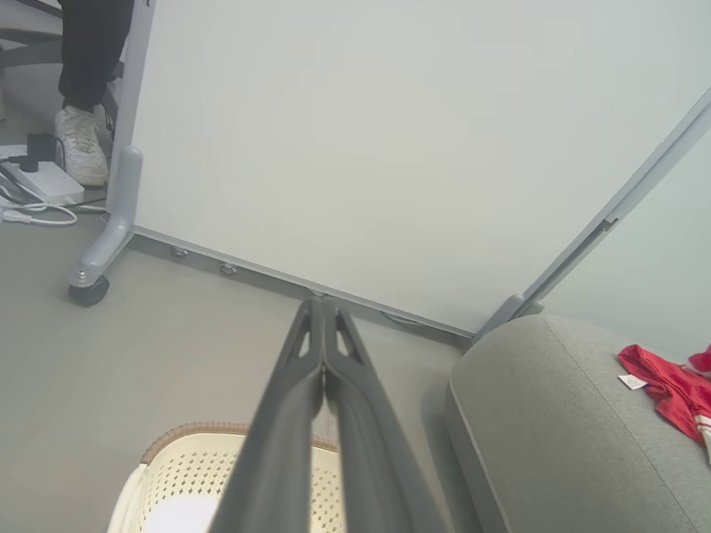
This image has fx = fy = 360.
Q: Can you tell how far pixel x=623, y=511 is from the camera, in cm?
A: Roughly 41.0 cm.
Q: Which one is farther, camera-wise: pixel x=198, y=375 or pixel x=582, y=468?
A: Pixel x=198, y=375.
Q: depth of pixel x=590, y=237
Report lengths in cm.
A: Roughly 90.2 cm.
